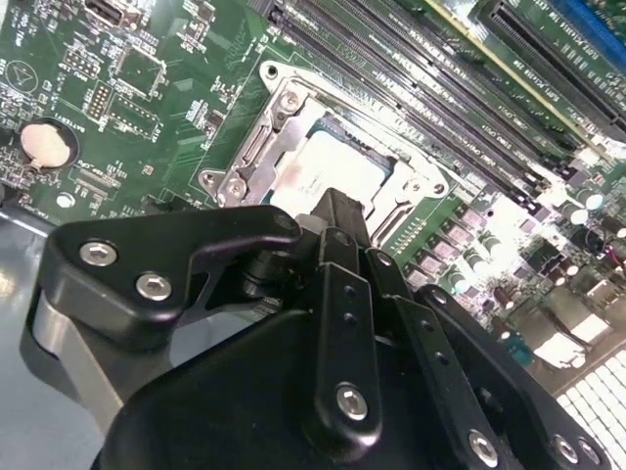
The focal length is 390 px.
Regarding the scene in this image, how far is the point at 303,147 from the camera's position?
0.560 ft

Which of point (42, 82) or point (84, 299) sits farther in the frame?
point (42, 82)

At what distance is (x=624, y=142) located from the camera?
0.576 feet

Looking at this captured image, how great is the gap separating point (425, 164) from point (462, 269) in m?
0.067

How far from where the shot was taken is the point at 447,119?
173mm

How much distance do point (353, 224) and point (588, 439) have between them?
8.7 cm

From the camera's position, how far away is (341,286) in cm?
9.2

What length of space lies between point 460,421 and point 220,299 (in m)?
0.064

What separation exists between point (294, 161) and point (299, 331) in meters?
0.105

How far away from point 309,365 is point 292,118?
12.0cm

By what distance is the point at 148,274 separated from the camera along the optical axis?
7.2cm

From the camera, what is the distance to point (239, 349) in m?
0.072

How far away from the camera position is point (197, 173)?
0.599ft

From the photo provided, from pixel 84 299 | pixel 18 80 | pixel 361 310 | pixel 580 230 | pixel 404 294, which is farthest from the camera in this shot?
pixel 580 230

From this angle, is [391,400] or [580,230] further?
[580,230]

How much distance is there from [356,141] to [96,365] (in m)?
0.138

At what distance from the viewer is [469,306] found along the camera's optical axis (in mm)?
225

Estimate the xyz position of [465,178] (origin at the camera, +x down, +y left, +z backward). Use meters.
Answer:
(-0.026, -0.075, -0.188)

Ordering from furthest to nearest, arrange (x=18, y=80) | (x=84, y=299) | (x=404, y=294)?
(x=18, y=80), (x=404, y=294), (x=84, y=299)

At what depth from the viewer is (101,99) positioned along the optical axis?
166 mm

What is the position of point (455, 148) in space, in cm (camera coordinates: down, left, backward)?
(-3.9, -6.7, -18.0)

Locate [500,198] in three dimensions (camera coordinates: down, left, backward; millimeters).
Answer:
(-17, -95, -194)

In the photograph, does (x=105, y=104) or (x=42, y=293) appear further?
(x=105, y=104)
